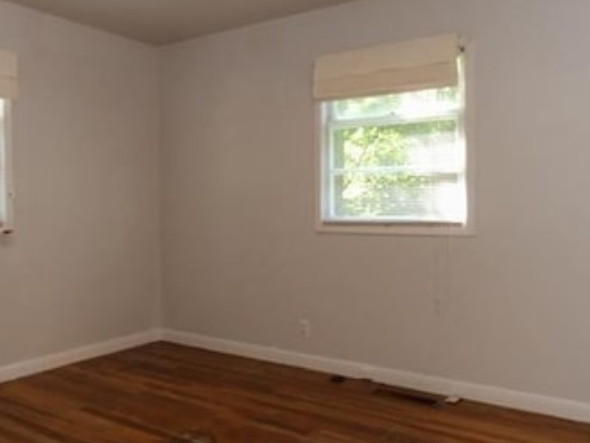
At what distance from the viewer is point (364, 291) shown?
12.6ft

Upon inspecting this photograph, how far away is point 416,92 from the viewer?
11.9ft

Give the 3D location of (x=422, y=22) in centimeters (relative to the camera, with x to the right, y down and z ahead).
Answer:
(82, -128, 357)

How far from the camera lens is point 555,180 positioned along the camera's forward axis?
125 inches

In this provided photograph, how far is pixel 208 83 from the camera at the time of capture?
457 cm

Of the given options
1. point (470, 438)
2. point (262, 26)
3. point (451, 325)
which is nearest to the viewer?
point (470, 438)

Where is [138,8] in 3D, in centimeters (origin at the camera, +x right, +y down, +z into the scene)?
(-111, -151, 388)

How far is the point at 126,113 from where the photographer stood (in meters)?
4.61

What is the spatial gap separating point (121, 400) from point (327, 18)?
291 cm

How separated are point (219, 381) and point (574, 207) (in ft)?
8.09

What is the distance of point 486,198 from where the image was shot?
11.1 ft

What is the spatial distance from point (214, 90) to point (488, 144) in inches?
88.7

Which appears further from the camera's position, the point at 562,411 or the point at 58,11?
the point at 58,11

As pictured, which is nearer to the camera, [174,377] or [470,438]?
[470,438]

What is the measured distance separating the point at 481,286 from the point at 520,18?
1592 millimetres

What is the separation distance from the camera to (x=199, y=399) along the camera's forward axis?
11.4 ft

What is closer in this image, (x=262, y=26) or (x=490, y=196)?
(x=490, y=196)

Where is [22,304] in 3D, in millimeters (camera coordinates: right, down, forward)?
(-1917, 576, 3891)

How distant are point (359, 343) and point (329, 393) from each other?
1.50 ft

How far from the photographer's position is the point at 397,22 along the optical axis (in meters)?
3.67

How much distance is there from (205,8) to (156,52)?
1134mm

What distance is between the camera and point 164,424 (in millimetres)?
3070

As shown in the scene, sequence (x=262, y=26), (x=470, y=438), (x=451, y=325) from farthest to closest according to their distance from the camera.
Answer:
(x=262, y=26), (x=451, y=325), (x=470, y=438)
